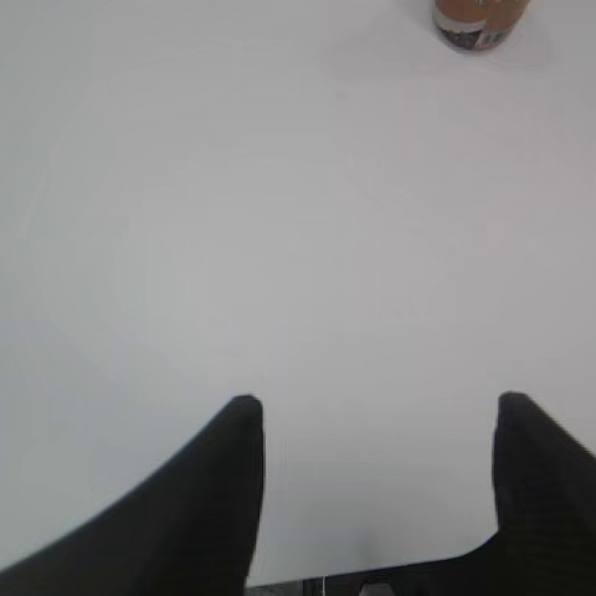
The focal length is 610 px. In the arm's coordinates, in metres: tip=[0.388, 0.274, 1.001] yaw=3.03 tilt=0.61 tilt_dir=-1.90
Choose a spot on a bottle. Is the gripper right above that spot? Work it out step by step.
Bottle: pixel (473, 25)
Spot straight below the gripper: (313, 424)
Gap right in the image: about 0.091 m
Gap up in the image: about 0.240 m
Image right, in the arm's axes = (cos(yaw), sin(yaw)) = (cos(3.03), sin(3.03)) = (-0.994, 0.111)
Image up, in the arm's axes = (-sin(yaw), cos(yaw)) = (-0.111, -0.994)
Move = gap right * image right + gap up * image up = 0.091 * (-0.994, 0.111) + 0.240 * (-0.111, -0.994) = (-0.117, -0.228) m
New position = tip + move = (0.388, 0.274) + (-0.117, -0.228) = (0.271, 0.046) m
Distance to move = sqrt((-0.117)^2 + (-0.228)^2) = 0.256 m
Lined up (within 0.02 m)? 0.256 >= 0.02, so no
